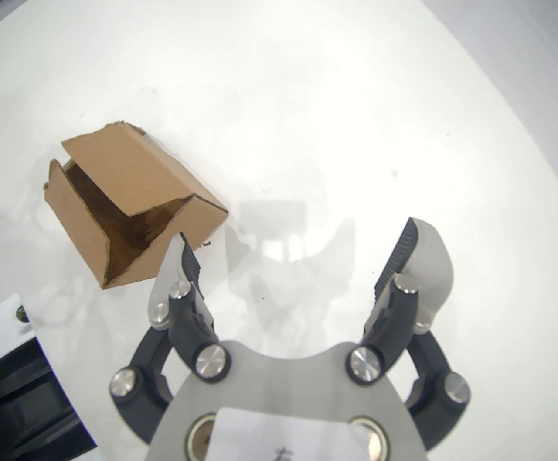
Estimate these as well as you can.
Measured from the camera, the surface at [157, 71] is 22.9 cm away.
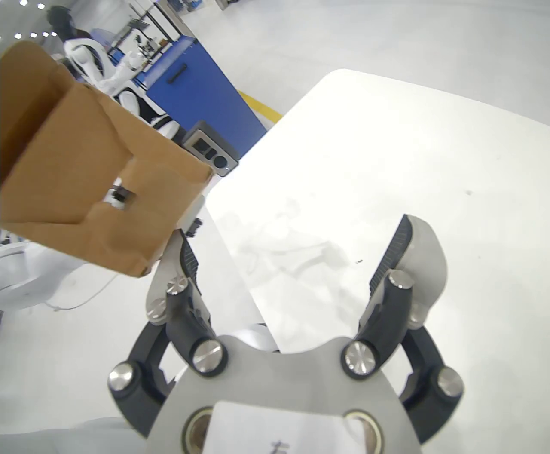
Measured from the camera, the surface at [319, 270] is 38.7 cm away.
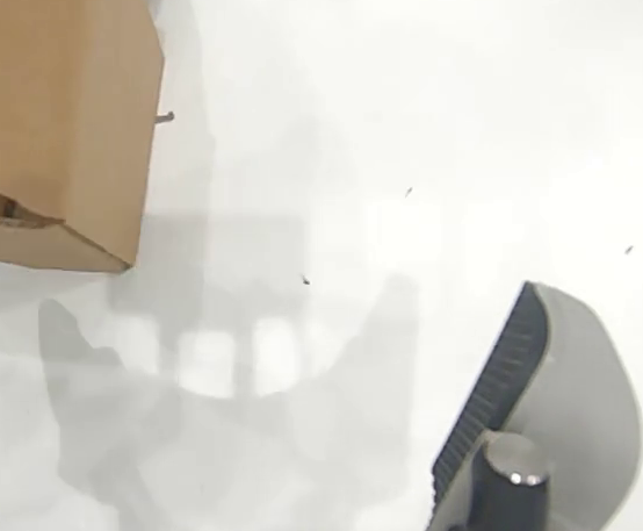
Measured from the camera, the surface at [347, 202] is 20.2 cm away.
